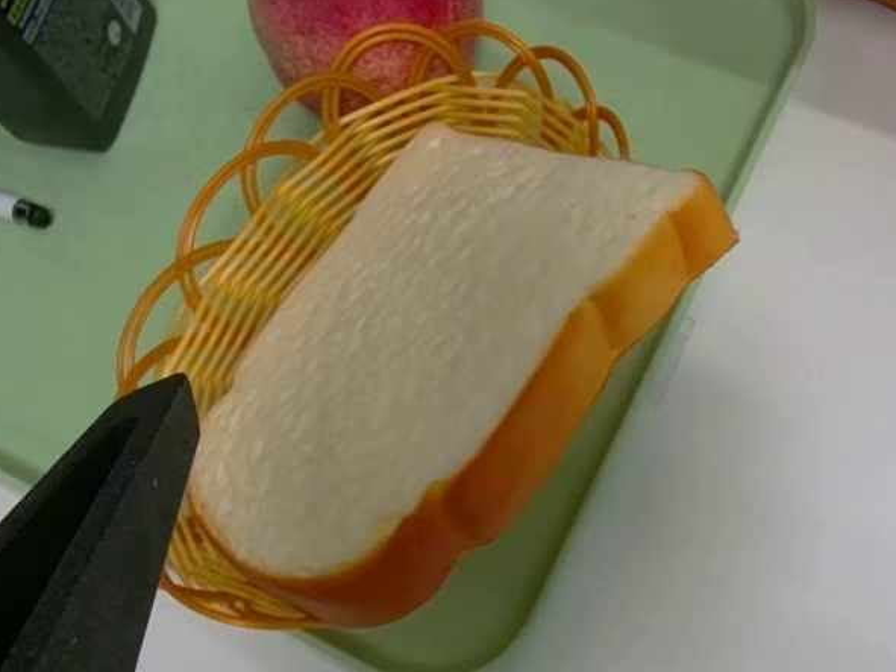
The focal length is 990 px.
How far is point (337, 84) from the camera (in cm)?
28.2
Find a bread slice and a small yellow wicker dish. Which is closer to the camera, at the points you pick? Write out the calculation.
Bread slice: at (517, 254), depth ≈ 23.5 cm
Small yellow wicker dish: at (228, 276), depth ≈ 28.0 cm
Compare the depths: 23.5 < 28.0
Closer to the camera: bread slice
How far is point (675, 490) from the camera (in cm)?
29.4
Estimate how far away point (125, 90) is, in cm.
34.5
